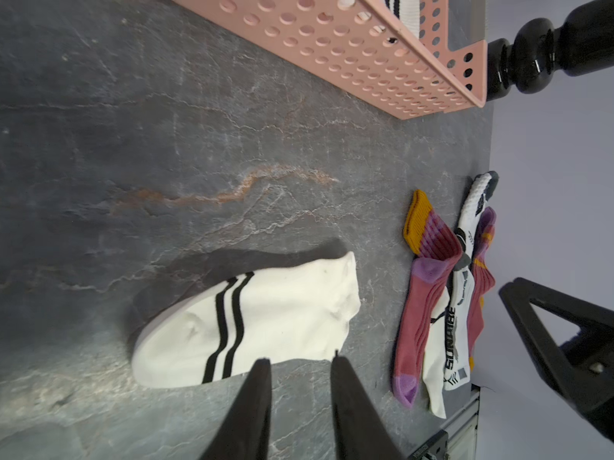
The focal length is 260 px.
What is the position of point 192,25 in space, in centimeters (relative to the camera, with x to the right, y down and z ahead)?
(-6.8, -11.4, 15.0)

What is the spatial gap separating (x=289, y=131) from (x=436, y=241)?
0.284 m

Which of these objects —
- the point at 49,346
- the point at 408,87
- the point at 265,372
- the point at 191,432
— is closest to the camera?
the point at 265,372

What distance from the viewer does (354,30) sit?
158 millimetres

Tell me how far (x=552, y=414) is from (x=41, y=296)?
31.67 inches

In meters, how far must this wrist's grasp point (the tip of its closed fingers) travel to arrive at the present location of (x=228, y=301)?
0.077

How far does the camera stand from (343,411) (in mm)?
68

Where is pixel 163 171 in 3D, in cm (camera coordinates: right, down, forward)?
(-8.1, -3.1, 14.2)

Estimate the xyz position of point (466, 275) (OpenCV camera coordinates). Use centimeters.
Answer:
(27.2, 7.3, 45.9)

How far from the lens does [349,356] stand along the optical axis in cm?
26.6

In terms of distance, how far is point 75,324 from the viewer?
0.118 m

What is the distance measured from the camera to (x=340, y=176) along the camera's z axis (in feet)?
0.812

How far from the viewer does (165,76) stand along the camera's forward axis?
14.1 cm

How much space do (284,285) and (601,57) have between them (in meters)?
0.539

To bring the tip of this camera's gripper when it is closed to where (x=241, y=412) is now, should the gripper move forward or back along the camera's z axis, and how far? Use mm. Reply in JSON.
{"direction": "back", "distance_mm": 24}

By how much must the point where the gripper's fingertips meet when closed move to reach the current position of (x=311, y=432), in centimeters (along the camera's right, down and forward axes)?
(0.8, 11.9, 13.6)

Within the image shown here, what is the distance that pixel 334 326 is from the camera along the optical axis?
0.239 metres

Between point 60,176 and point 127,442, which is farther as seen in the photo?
point 127,442

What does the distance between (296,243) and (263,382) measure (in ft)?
0.437

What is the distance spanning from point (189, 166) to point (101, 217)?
0.170ft

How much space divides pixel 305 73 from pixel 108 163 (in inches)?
6.28

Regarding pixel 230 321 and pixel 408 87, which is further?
pixel 408 87

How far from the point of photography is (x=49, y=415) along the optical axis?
4.46 inches

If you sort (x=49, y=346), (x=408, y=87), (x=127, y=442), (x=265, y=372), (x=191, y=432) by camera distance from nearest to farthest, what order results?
(x=265, y=372)
(x=49, y=346)
(x=127, y=442)
(x=191, y=432)
(x=408, y=87)

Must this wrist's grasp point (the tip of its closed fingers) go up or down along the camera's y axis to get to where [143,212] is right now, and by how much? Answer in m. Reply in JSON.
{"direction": "up", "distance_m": 0.058}

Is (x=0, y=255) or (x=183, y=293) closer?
(x=0, y=255)

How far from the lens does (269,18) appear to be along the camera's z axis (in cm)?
15.0
